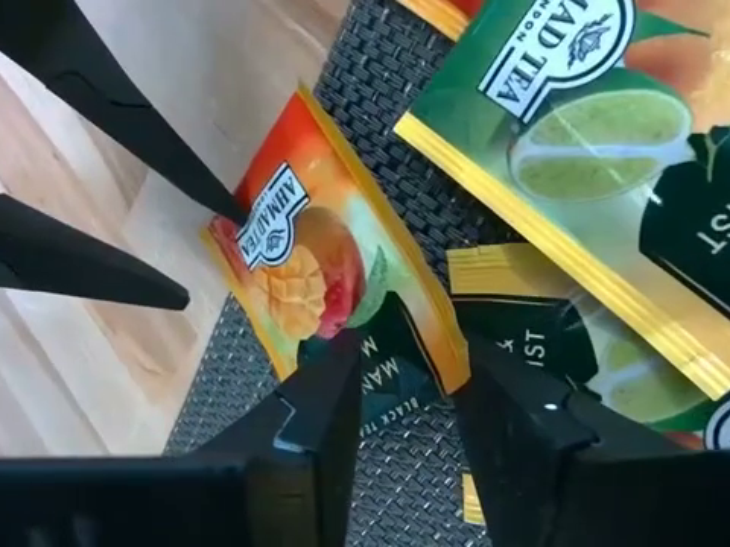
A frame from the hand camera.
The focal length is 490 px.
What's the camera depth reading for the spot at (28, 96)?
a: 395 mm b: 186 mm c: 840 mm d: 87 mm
b
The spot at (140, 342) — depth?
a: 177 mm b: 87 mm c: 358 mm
a
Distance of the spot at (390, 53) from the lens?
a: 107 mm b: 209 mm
a
